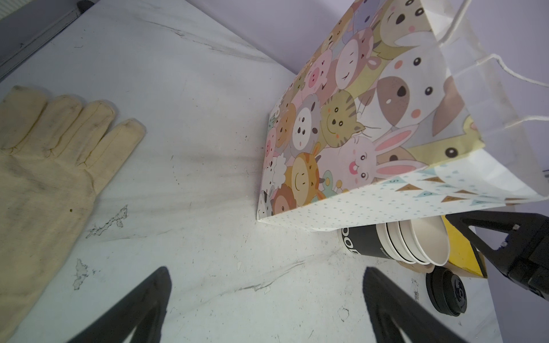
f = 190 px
**Question:** how far is the paper bag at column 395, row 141 off the gripper line vertically in the hand cam
No need to be exact. Tell me briefly.
**Answer:** Jog 44 mm up.

**Question:** Is the cream fabric glove less than 200 mm from the gripper's fingertips?
**Answer:** No.

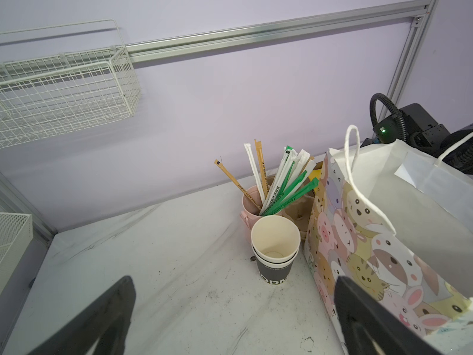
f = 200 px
**Question:** Is the cartoon-printed paper bag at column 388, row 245 less than 400 mm from the gripper's fingertips?
**Answer:** Yes.

